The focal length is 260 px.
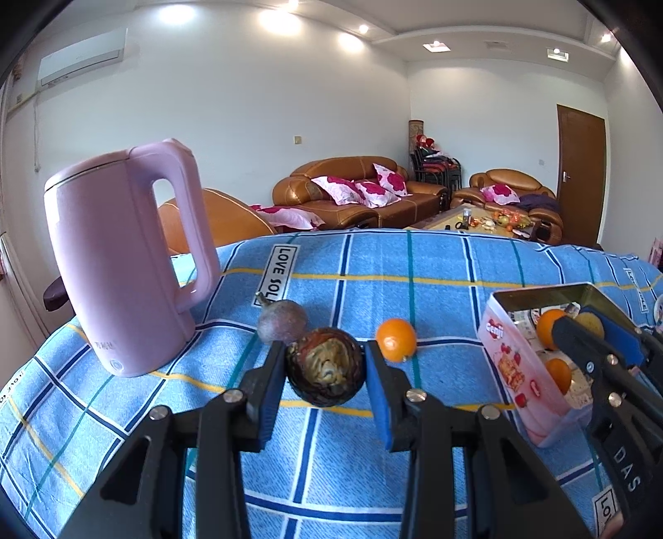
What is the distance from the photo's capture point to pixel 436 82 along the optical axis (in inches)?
115.68

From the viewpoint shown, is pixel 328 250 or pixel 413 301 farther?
pixel 328 250

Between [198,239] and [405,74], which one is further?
[405,74]

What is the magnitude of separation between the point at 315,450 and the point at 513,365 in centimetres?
16.5

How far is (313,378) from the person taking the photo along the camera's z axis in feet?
0.33

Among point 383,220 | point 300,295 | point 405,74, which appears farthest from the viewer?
point 405,74

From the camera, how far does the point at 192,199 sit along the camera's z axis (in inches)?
7.35

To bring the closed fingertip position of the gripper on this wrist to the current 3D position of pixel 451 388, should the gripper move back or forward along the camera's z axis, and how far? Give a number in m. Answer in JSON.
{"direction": "forward", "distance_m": 0.042}

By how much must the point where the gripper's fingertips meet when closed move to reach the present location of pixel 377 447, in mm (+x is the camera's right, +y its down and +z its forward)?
(36, 74, 10)

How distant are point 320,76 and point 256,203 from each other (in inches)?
68.34

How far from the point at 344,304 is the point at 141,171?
24.0 centimetres

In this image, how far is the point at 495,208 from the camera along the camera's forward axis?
2.37 m

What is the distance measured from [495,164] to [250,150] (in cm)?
349.0

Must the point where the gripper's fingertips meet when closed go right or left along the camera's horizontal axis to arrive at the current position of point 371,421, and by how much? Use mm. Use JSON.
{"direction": "right", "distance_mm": 34}

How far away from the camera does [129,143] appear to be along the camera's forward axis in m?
1.27

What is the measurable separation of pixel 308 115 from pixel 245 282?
2.71 meters

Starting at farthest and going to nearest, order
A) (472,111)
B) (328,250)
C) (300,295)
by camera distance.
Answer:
(472,111) > (328,250) > (300,295)

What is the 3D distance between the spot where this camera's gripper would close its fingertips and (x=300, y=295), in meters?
0.15

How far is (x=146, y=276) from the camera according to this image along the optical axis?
0.638ft

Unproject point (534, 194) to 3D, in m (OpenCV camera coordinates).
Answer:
(2.729, -1.162, 2.290)

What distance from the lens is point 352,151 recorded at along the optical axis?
288.9cm

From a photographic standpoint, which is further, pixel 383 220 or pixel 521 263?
pixel 383 220

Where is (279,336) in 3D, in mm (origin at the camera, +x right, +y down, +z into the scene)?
(-39, 46, 214)

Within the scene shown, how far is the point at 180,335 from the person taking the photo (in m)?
0.24

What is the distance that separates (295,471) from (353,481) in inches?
1.47

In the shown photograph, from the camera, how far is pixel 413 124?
352.2 centimetres

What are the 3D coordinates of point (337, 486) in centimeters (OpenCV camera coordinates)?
(0.8, 12.2, 11.7)
